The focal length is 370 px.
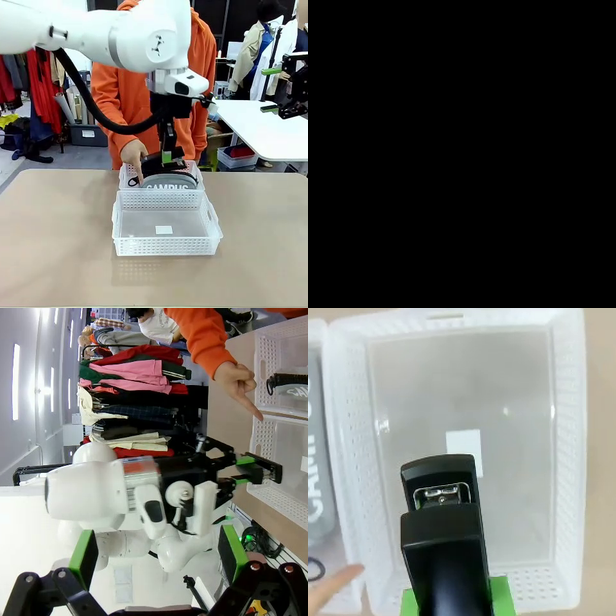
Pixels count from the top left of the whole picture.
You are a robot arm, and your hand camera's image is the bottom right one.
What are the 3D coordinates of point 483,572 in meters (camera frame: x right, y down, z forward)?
(0.007, 0.035, 0.117)

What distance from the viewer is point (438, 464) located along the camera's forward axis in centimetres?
14.8

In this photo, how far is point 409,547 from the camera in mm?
111

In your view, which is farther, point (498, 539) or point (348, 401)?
point (498, 539)

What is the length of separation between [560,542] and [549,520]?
0.029 m

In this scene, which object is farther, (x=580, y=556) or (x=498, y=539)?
(x=498, y=539)

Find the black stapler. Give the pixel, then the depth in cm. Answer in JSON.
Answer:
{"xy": [443, 568], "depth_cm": 11.4}

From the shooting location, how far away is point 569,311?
28.8 centimetres

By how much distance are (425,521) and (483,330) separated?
28.6cm

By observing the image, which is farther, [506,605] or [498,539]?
[498,539]

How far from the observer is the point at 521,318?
329 mm

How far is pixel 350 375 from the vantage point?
331mm

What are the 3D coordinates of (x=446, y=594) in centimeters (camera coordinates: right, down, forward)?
(-0.5, 4.3, 11.8)

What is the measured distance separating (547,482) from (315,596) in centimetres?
25.7

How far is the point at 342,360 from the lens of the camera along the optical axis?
1.021 feet

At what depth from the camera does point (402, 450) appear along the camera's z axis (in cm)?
38.9

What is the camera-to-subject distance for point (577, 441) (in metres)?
0.320

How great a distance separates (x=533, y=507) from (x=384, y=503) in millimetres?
162
